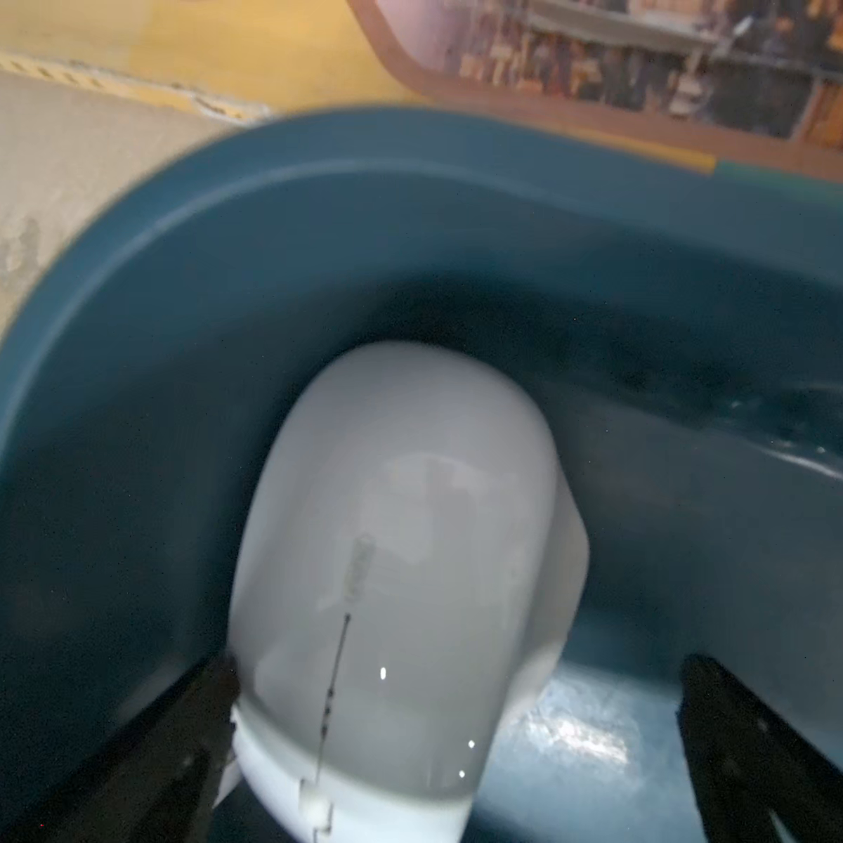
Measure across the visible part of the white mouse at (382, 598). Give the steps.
Actual size: about 6.5 cm
Edges: (238, 557), (561, 651)
Size in pixels = sqrt((561 - 238)^2 + (651 - 557)^2) = 336 px
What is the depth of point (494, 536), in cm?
7.9
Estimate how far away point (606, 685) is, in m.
0.108
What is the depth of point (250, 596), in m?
0.087
